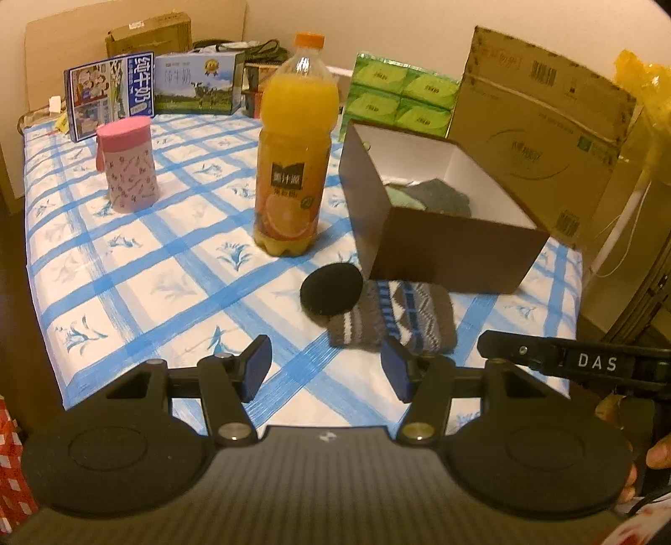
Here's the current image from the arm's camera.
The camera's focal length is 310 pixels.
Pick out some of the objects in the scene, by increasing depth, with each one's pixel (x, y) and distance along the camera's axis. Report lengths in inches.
1. orange juice bottle: [300, 105]; 11.5 in
2. gray folded sock: [420, 315]; 12.9 in
3. black round object: [334, 289]; 13.2 in
4. cardboard box: [492, 250]; 13.8 in
5. pink cup: [124, 153]; 14.2 in
6. cardboard box: [550, 129]; 19.3 in
7. blue milk carton box: [112, 89]; 24.5 in
8. green tissue pack: [383, 91]; 26.5 in
9. cardboard box: [258, 74]; 30.4 in
10. cardboard box: [209, 82]; 30.7 in
11. cardboard box: [170, 32]; 41.0 in

